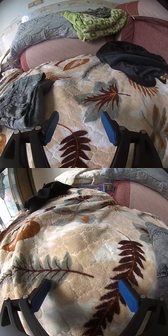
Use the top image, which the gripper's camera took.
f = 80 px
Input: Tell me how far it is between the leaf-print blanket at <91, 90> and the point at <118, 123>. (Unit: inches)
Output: 5.0 inches
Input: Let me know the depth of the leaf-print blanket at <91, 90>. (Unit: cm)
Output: 23.6 centimeters
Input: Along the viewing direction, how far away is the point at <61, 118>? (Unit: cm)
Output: 16.7 centimeters
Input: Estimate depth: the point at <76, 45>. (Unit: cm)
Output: 51.1 centimeters
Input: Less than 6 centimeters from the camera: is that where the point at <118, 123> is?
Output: no
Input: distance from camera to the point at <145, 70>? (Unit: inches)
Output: 9.2 inches
